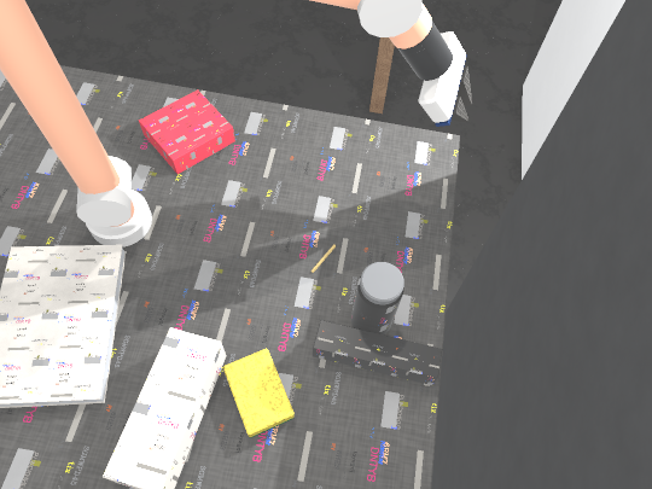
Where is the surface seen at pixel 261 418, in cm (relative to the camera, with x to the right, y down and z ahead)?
(-8.7, 23.5, 78.8)

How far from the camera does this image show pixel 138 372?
2.755 feet

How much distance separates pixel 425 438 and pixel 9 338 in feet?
1.968

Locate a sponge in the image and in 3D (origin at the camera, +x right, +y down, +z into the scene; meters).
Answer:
[258, 393], at (-0.092, 0.205, 0.804)

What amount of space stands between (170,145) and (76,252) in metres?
0.229

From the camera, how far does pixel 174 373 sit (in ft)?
2.545

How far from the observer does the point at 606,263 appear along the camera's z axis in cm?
70.2

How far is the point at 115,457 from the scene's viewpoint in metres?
0.725

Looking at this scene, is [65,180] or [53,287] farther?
[65,180]

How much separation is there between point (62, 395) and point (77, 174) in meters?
0.297

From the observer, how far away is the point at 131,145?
1.030m

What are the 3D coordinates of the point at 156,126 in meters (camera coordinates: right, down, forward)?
(-0.288, -0.202, 1.001)

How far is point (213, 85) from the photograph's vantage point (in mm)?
2318

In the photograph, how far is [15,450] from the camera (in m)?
0.786

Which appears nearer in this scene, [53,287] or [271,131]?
[53,287]

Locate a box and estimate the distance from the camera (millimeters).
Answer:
[377, 353], 822 millimeters

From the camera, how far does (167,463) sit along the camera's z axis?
0.723m

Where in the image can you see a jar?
(377,297)

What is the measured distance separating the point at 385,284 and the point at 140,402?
0.350m
